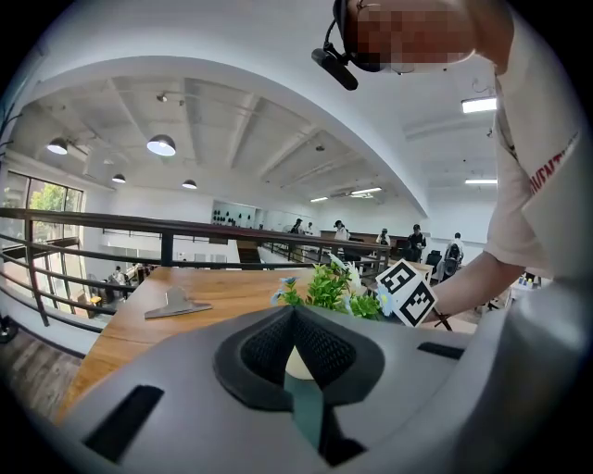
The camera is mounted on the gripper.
Input: Distance of the surface at <418, 205> from camera < 2 m? Write 1 for yes and 0 for no.
Output: 0
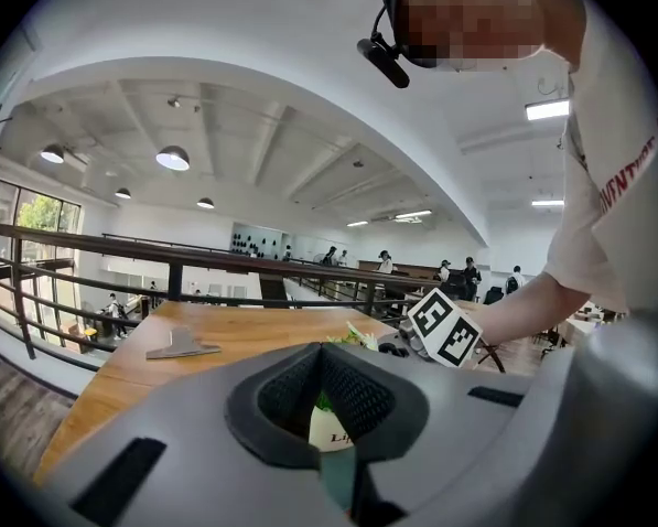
Input: Distance of the surface at <398, 161> from camera < 0.6 m? Write 1 for yes and 0 for no.
Output: 0
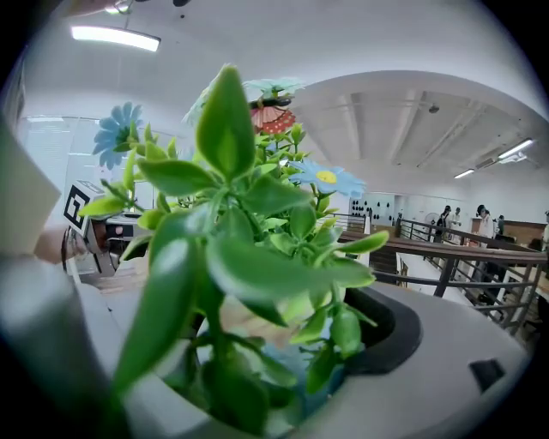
Input: Distance of the surface at <187, 132> from camera < 4 m? Write 1 for yes and 0 for no.
Output: 1
